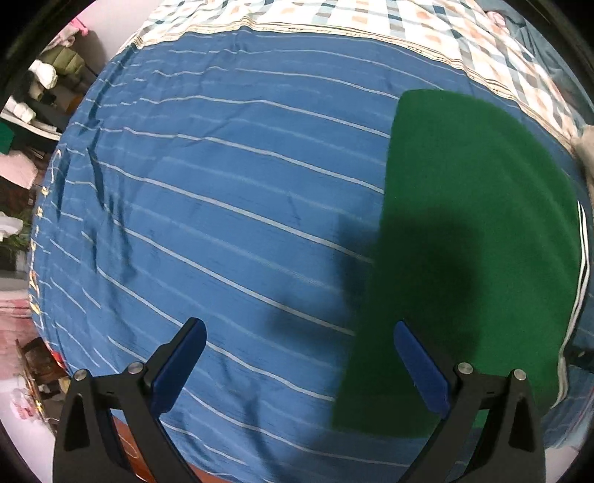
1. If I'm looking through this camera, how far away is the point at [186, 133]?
About 9.0 inches
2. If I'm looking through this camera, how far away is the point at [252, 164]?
About 8.4 inches
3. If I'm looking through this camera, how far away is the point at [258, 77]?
About 9.0 inches
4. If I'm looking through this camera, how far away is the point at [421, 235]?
About 4.5 inches
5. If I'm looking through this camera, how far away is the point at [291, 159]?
About 8.2 inches
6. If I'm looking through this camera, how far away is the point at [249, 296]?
About 7.8 inches
